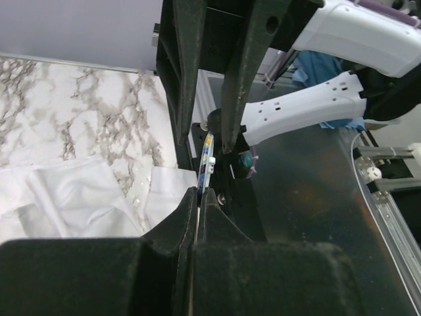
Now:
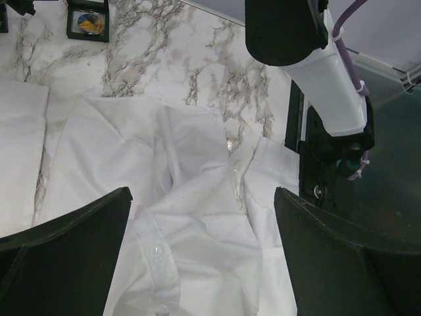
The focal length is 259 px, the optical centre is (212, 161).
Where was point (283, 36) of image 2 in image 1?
moved
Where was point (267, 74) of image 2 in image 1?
[142, 107]
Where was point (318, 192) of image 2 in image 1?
[221, 200]
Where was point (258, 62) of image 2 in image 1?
[131, 100]
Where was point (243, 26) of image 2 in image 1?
[107, 69]
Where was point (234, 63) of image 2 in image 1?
[106, 106]
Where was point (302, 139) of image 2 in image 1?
[194, 156]
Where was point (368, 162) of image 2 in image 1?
[257, 157]
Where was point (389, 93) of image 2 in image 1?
[257, 94]
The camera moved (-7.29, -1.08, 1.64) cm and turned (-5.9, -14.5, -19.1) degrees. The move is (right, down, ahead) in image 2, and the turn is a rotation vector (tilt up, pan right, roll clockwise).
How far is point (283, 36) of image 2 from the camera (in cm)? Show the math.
Match in image 1: it moved, so can't triangulate
Depth by eye ≈ 22.6 cm
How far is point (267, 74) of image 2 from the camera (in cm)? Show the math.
Match in image 1: (142, 107)
Lens distortion: small
Corrected for the turn = (142, 107) rotated by (5.9, 14.5, 19.1) degrees = (233, 71)
Shift in x = 233 - 267 = -34 px
Pixels from centre = 233 - 212 = 21 px
Depth = (focal length × move right - pixels from centre × move ahead) / shift = (259 × (-7.29) - 21 × 1.64) / (-34) = (-1888.11 - 34.44) / (-34) = -1922.55 / (-34) = 56.5 cm
